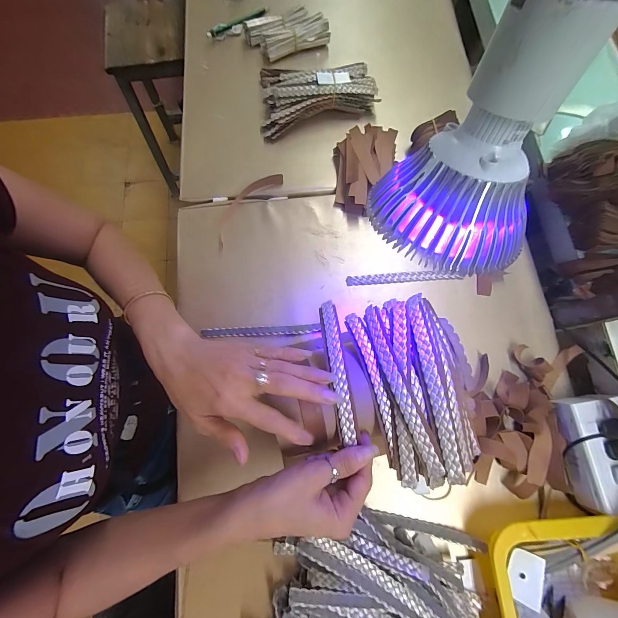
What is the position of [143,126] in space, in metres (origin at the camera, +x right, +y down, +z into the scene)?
(-0.563, -0.618, 0.976)

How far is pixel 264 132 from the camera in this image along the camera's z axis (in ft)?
1.594

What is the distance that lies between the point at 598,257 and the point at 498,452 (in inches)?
11.58

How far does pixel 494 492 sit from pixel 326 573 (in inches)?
8.85

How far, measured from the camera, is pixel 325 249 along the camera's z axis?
0.431m

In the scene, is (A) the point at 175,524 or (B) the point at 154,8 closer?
(A) the point at 175,524

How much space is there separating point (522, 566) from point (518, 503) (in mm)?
61

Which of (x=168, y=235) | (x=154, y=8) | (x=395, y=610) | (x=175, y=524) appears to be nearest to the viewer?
(x=175, y=524)

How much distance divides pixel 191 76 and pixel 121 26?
0.554 meters

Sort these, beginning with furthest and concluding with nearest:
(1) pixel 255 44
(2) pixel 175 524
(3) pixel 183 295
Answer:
1. (1) pixel 255 44
2. (3) pixel 183 295
3. (2) pixel 175 524

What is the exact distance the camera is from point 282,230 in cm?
44.2

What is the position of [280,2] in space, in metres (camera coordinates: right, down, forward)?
(-0.055, -0.579, 0.542)

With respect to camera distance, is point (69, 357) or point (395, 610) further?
point (395, 610)

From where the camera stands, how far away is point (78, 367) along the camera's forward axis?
0.783 ft

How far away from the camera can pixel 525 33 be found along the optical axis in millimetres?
98

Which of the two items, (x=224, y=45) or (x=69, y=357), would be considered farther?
(x=224, y=45)

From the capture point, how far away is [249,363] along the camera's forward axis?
0.807 ft

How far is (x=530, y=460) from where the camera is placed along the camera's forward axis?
345mm

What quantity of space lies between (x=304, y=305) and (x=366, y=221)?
165 millimetres

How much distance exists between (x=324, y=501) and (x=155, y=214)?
4.176 feet

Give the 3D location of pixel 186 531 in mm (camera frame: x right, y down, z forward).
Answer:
(-106, 194, 250)

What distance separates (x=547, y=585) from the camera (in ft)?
1.085

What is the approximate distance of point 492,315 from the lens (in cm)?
40.8
